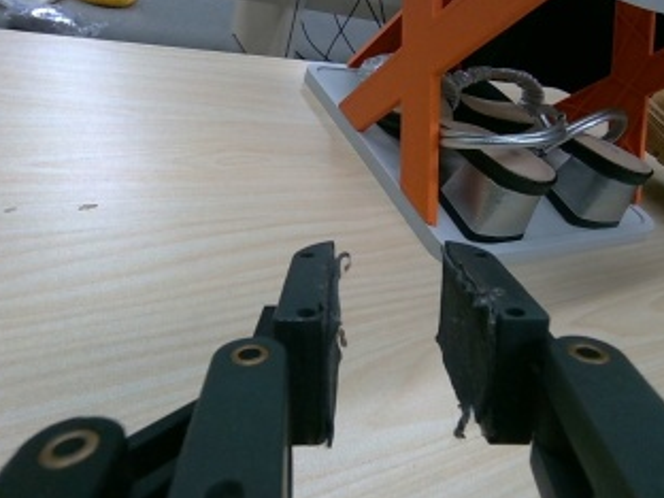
What's the distance to the rack at <422, 96> from the camera position?
[A] 31 mm
[B] 64 mm
[C] 134 mm
[D] 281 mm
D
Which one is more in the foreground, the spot at <192, 22> or the spot at <56, 179>?
[A] the spot at <56, 179>
[B] the spot at <192, 22>
A
Which one is less deep in the scene, the spot at <181, 245> or the spot at <28, 333>?
[A] the spot at <28, 333>
[B] the spot at <181, 245>
A
What distance separates the spot at <456, 26> from the camera?
[A] 250 mm
[B] 115 mm
[C] 53 mm
A
i need the depth for the spot at <322, 222>
[A] 282 mm
[B] 141 mm
A
what depth is the spot at <133, 192> at
[A] 257 mm
[B] 560 mm
A
